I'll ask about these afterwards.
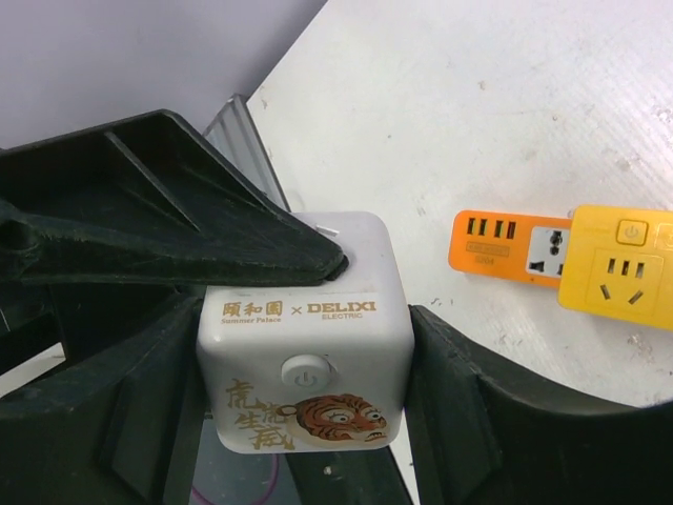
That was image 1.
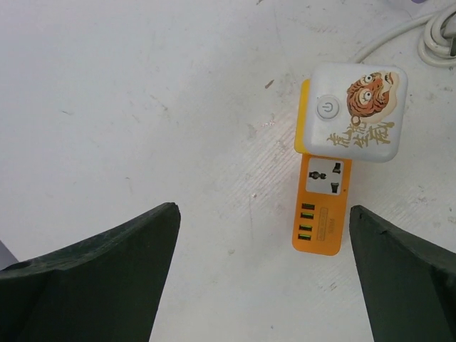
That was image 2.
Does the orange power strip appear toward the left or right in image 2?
right
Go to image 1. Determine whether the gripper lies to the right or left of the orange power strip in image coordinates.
left
